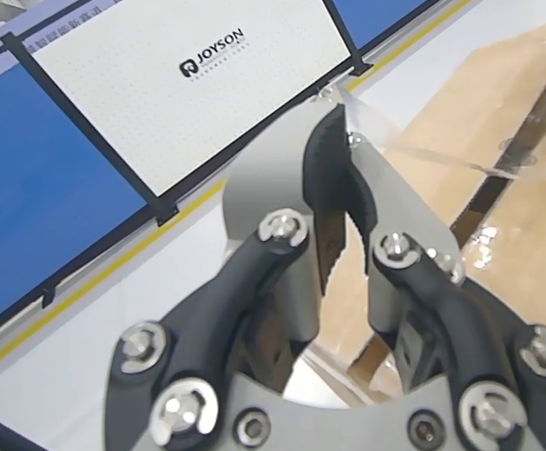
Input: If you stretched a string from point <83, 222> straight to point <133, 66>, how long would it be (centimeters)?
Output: Straight line: 83.1 cm.
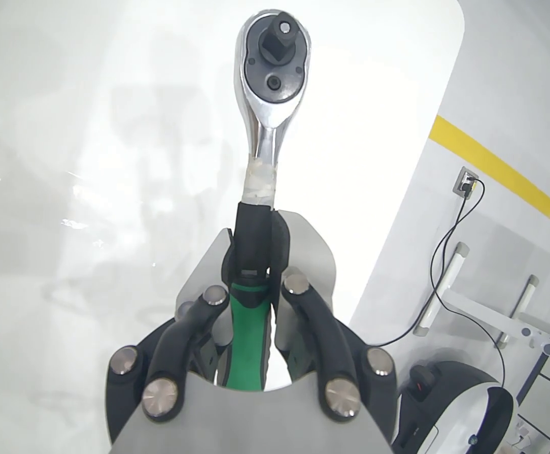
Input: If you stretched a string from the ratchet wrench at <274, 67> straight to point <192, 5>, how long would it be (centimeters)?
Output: Straight line: 13.1 cm.
